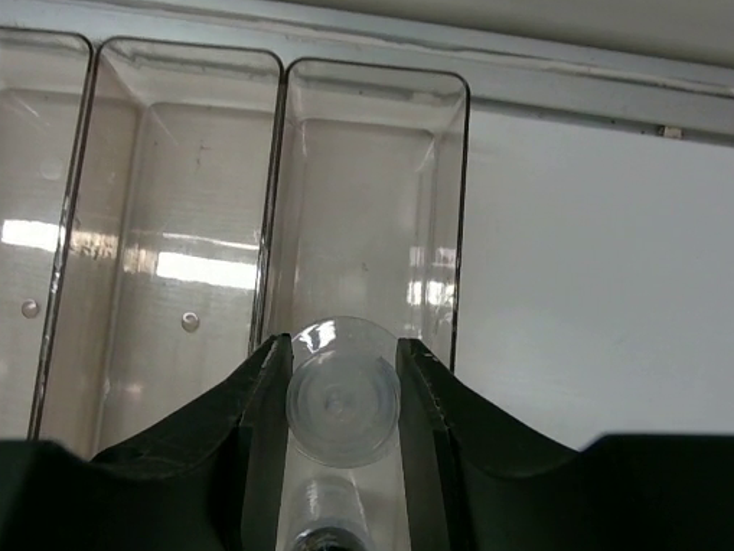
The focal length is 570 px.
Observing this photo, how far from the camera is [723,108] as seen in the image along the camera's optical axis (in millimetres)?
320

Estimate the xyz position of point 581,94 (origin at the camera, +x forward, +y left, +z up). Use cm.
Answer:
(31.3, -11.7, 9.9)

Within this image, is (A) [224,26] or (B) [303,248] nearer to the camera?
(B) [303,248]

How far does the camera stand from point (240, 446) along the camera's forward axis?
79 millimetres

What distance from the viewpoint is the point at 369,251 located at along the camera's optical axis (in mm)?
285

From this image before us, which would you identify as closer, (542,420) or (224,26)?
(542,420)

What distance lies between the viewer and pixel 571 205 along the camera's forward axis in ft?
0.975

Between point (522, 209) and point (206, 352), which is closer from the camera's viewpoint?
point (206, 352)

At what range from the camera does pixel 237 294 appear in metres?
0.277

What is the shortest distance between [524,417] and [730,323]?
0.118 metres

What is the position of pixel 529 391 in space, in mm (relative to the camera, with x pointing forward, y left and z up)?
(282, -80, -57)

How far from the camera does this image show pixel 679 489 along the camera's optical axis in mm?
33

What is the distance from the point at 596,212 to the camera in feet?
0.976

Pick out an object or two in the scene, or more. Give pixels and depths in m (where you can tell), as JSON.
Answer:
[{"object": "black-capped vial", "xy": [343, 391], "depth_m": 0.129}, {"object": "clear box", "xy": [375, 159]}]

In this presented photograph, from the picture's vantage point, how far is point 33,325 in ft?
0.878

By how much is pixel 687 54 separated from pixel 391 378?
1.032 feet

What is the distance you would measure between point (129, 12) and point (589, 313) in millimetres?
292

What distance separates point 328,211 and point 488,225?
0.082m
